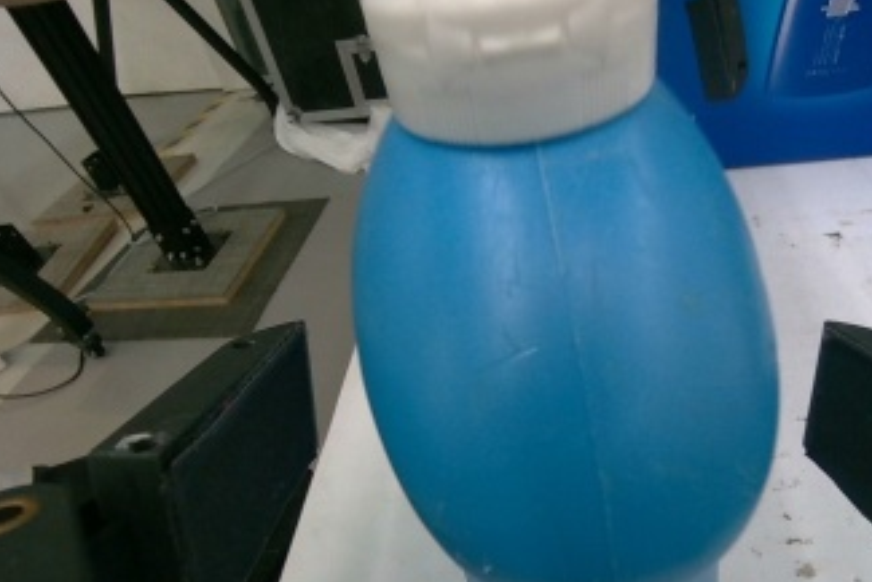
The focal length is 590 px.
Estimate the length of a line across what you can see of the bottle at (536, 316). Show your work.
Physical span ≈ 4.9 cm
Endpoints: (355, 316), (768, 316)
Span in pixels = 768 - 355 = 413 px
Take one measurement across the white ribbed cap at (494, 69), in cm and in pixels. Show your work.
Physical span ≈ 3.0 cm
Endpoints: (382, 69), (653, 69)
Span in pixels = 653 - 382 = 271 px
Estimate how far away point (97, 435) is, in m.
1.176
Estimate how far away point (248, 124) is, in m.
2.314
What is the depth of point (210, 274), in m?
1.504
